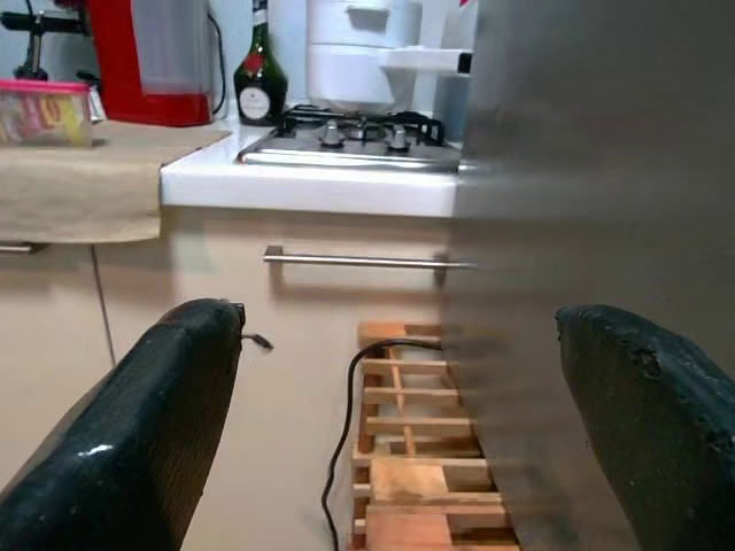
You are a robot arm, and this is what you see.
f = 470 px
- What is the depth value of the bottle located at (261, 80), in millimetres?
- That's 810 mm.
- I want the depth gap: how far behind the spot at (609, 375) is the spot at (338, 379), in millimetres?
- The spot at (338, 379) is farther by 455 mm.
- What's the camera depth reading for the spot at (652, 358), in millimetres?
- Depth: 71 mm.
